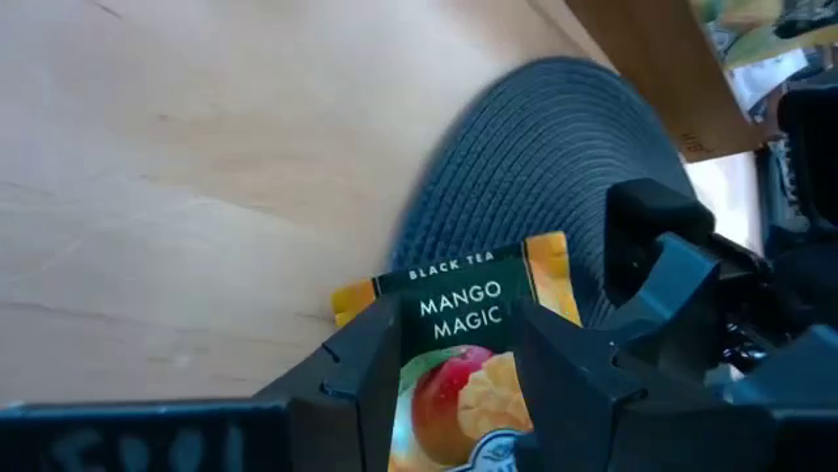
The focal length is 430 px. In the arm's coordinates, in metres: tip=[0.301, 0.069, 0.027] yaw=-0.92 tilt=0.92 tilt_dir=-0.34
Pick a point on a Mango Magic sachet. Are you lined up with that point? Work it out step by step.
Mango Magic sachet: at (478, 342)
Going straight down, the gripper lands at: (453, 313)
Gap right in the image ≈ 0.005 m
Gap up in the image ≈ -0.006 m
Image right, in the arm's axes = (cos(yaw), sin(yaw)) = (cos(-0.92), sin(-0.92)) = (0.606, -0.796)
Image up, in the arm's axes = (-sin(yaw), cos(yaw)) = (0.796, 0.606)
Move = gap right * image right + gap up * image up = 0.005 * (0.606, -0.796) + (-0.006) * (0.796, 0.606) = (-0.002, -0.008) m
Goal = tip + move = (0.301, 0.069) + (-0.002, -0.008) = (0.299, 0.061) m
Distance to move = sqrt((-0.002)^2 + (-0.008)^2) = 0.008 m
Lined up (within 0.02 m)? 0.008 < 0.02, so yes
